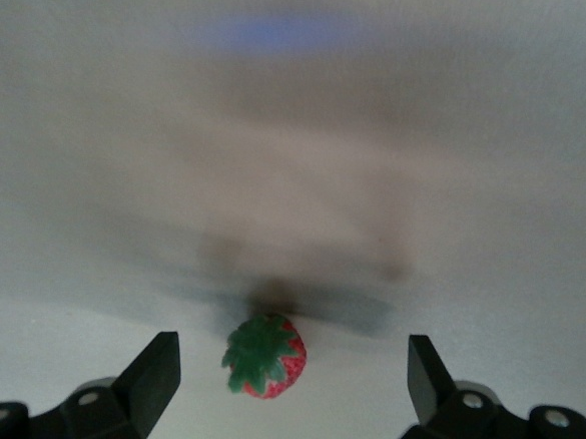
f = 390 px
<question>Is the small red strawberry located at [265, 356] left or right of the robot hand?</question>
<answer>Pretty sure it's left.</answer>
